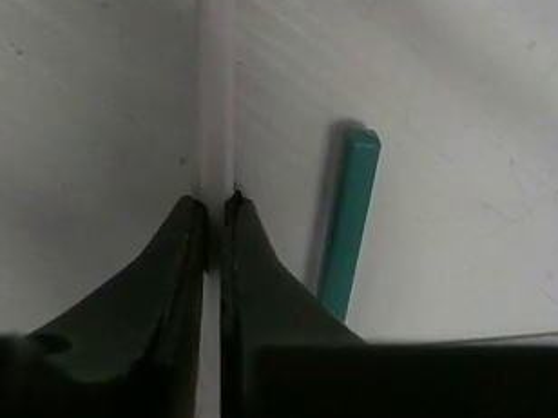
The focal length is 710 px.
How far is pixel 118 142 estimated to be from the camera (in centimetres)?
14.0

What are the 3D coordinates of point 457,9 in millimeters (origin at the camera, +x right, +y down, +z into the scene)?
(34, -37, 131)

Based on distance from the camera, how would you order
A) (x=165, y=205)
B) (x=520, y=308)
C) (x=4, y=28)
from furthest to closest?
(x=520, y=308), (x=165, y=205), (x=4, y=28)

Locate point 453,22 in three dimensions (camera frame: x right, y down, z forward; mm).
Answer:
(33, -35, 133)

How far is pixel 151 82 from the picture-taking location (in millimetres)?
134

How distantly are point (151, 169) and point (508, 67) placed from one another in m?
0.074

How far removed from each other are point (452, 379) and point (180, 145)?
113 mm

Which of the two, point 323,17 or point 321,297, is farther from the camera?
point 321,297

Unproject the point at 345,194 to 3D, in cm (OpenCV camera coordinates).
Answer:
(1.3, -0.3, 14.7)

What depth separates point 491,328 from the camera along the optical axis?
6.77 inches

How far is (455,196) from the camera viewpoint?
15.3cm

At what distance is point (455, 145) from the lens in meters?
0.146

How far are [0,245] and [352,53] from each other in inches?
3.32

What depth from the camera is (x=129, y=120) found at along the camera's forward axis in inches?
5.44

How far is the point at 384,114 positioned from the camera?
14.2cm

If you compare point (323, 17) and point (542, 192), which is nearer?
point (323, 17)

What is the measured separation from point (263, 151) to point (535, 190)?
5.9cm

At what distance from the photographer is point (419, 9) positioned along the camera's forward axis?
0.131 m

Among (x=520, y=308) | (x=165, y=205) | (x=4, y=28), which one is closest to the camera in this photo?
(x=4, y=28)

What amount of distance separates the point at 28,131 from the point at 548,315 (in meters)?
0.124

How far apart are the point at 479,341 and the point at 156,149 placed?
9.0cm

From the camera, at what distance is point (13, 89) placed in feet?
0.436
